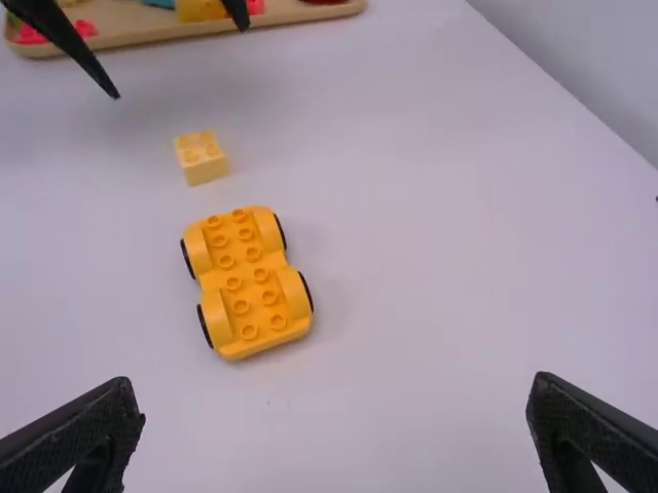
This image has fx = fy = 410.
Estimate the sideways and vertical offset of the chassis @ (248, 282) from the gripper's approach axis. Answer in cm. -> The gripper should go 4.9 cm left and 4.6 cm down.
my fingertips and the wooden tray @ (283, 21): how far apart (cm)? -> My estimate: 44.6 cm.
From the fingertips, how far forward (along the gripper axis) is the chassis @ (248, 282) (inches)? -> Roughly 5.2 in ahead of the tips.
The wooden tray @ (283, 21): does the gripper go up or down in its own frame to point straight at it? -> The gripper should go up.
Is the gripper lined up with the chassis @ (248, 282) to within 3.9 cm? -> no
